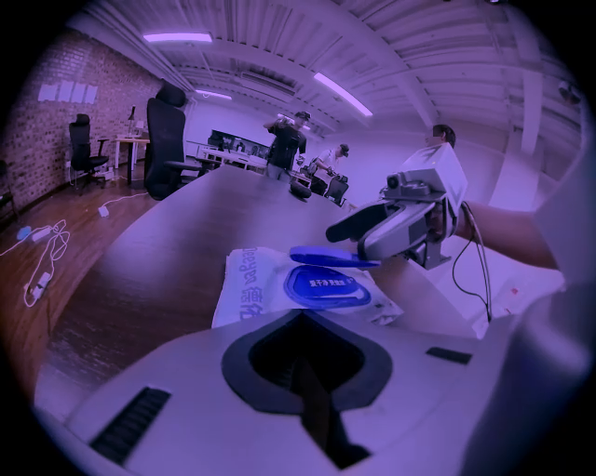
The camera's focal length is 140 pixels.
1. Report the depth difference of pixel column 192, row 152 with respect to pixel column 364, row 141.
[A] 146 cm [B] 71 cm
[B] 71 cm
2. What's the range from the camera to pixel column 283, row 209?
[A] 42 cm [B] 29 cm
[A] 42 cm
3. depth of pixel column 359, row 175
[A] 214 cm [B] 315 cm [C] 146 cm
[B] 315 cm
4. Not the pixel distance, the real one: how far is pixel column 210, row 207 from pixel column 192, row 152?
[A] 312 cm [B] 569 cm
[B] 569 cm
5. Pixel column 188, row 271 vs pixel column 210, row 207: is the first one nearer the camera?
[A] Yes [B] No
[A] Yes
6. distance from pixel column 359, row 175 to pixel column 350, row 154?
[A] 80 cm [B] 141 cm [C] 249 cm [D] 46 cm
[A] 80 cm
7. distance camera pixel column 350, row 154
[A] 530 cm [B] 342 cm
[B] 342 cm
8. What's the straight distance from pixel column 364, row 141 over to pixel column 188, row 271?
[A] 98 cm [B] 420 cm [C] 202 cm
[B] 420 cm
